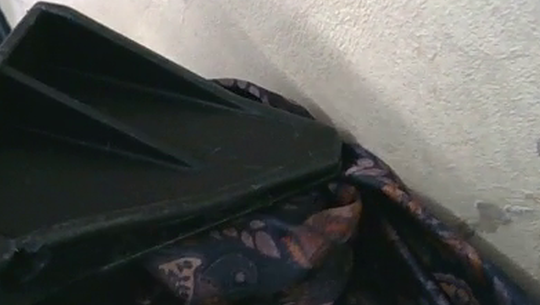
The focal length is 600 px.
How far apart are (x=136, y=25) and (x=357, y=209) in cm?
14.9

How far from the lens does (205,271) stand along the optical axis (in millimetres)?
126

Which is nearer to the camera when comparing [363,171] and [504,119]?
[504,119]

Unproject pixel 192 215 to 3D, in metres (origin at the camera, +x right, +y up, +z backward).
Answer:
(-0.016, -0.013, -0.123)

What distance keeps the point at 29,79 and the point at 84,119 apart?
0.56 inches

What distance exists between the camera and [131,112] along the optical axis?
0.458ft

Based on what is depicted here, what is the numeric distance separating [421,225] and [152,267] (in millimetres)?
59

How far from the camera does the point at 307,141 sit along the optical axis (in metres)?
0.143

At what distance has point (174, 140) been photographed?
0.449 feet

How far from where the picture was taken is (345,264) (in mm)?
149

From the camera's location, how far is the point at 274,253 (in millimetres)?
131

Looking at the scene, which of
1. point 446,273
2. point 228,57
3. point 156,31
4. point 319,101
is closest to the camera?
point 446,273

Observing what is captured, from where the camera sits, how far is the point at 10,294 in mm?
104

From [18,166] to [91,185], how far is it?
1.7cm

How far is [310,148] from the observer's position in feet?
0.465

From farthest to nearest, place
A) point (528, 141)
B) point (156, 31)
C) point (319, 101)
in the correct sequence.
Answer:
1. point (156, 31)
2. point (319, 101)
3. point (528, 141)

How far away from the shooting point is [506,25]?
4.26 inches

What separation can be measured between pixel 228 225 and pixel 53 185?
38 mm

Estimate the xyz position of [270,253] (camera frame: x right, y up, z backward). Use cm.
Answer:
(0.0, -2.2, -13.1)

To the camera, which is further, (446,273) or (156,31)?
(156,31)

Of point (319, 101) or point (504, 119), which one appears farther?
point (319, 101)

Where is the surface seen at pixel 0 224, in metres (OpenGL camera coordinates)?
(-0.053, -0.014, -0.115)

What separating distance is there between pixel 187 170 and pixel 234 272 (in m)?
0.024
